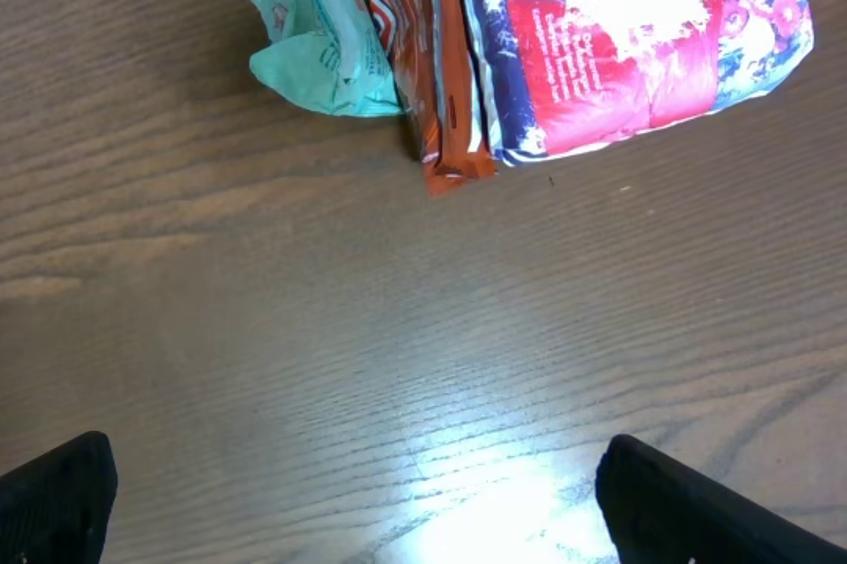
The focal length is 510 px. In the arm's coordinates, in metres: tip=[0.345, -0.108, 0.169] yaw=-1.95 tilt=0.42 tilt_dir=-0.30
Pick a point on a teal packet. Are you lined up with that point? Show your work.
Teal packet: pixel (322, 65)
Going straight down, the gripper lands at: (360, 333)
Error right in the image ≈ -0.019 m
Error up in the image ≈ 0.125 m
Image right, in the arm's axes = (cos(yaw), sin(yaw)) = (cos(-1.95), sin(-1.95)) = (-0.370, -0.929)
Image up, in the arm's axes = (-sin(yaw), cos(yaw)) = (0.929, -0.370)
Move = error right × image right + error up × image up = -0.019 × (-0.370, -0.929) + 0.125 × (0.929, -0.370) = (0.123, -0.029) m
New position = tip + move = (0.345, -0.108) + (0.123, -0.029) = (0.468, -0.137) m
Distance to move = √(0.123² + (-0.029)²) = 0.126 m
Lined up (within 0.02 m)? 0.126 ≥ 0.02, so no
